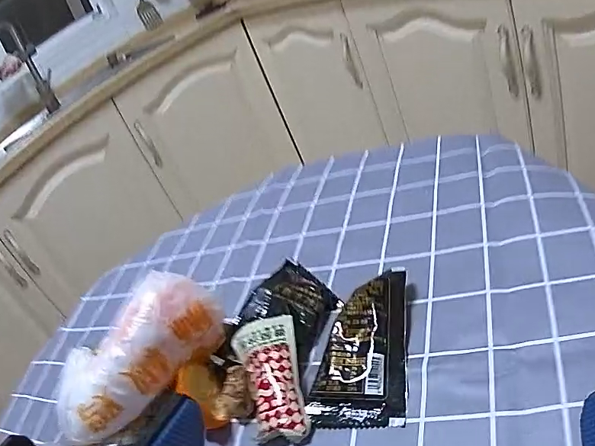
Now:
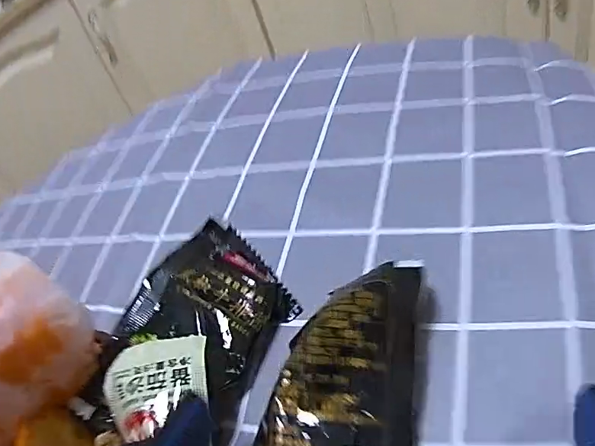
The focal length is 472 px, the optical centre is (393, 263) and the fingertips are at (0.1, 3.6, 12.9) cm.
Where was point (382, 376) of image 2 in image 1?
[386, 319]
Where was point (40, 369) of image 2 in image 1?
[197, 333]
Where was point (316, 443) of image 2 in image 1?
[352, 352]
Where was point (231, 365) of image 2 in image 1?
[305, 331]
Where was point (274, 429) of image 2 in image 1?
[331, 349]
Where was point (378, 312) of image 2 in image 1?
[382, 289]
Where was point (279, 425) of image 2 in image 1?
[333, 346]
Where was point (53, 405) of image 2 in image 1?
[198, 359]
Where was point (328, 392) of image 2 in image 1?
[358, 328]
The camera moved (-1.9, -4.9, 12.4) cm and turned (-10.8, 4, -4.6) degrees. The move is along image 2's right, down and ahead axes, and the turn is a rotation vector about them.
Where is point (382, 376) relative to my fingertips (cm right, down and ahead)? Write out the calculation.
Same point in image 1: (386, 319)
Lens distortion: small
Without the rotation = (386, 319) rotated by (10.8, -4, 4.6) degrees = (352, 228)
Disparity in y = 228 − 376 = -148 px
Pixels from centre = 228 − 263 = -35 px
Depth = (focal length × move down − pixels from centre × move ahead) ÷ disparity = (472 × (-4.9) − (-35) × 12.4) ÷ (-148) = (-2312.8 − (-434)) ÷ (-148) = -1878.8 ÷ (-148) = 12.7 cm
Right of the camera = (x − centre x) × depth ÷ focal length = (382 − 393) × 12.7 ÷ 472 = -0.3 cm
Down from the camera = (y − centre y) × depth ÷ focal length = (376 − 263) × 12.7 ÷ 472 = 3.0 cm
From the fingertips = (right, down, depth) − fingertips = (-0.3, 3.0, 12.7) − (0.1, 3.6, 12.9) = (-0.4, -0.6, -0.2) cm
Would the fingertips close on that exact spot? yes
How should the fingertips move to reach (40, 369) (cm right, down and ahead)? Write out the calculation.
Same point in image 1: (197, 333)
Lens distortion: too large to triangulate
Depth ≈ 11.0 cm
Right of the camera ≈ -10.6 cm
Down from the camera ≈ 3.2 cm
From the fingertips = (right, down, depth) − fingertips = (-10.6, 3.2, 11.0) − (0.1, 3.6, 12.9) = (-10.7, -0.4, -1.9) cm
Would the fingertips close on that exact spot? no
